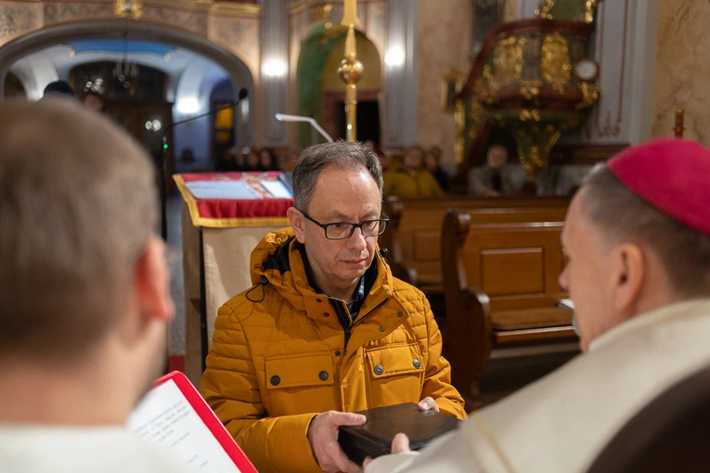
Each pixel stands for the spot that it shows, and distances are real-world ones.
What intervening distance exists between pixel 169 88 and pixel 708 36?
56.6 ft

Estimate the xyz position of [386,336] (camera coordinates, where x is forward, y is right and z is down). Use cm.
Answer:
(182, 8, 26)

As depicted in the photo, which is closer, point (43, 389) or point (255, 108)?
point (43, 389)

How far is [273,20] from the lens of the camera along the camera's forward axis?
1482cm

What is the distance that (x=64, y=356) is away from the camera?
0.59 meters

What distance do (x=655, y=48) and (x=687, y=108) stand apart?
2.53 feet

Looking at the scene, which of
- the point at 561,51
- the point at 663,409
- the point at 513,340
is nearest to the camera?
the point at 663,409

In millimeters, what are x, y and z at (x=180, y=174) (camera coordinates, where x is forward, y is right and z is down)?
(3312, -831, -294)

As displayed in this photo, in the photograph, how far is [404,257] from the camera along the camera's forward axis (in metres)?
5.34

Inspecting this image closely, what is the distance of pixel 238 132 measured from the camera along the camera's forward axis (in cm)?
1625

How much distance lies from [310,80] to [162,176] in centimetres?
1286

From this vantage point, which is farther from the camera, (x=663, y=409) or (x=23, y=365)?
(x=663, y=409)

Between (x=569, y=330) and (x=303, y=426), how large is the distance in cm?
313

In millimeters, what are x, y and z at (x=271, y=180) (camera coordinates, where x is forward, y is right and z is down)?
(3209, -385, -259)

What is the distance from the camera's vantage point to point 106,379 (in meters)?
0.61

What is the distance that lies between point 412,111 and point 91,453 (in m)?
11.2

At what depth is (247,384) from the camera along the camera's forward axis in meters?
1.78

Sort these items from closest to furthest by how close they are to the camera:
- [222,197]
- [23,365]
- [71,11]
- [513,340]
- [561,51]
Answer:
[23,365] < [222,197] < [513,340] < [561,51] < [71,11]

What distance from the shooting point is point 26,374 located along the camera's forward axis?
586mm

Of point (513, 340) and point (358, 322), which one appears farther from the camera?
point (513, 340)

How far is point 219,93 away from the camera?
21.2 meters

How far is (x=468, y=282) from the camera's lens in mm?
4477

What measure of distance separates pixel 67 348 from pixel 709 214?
70 centimetres
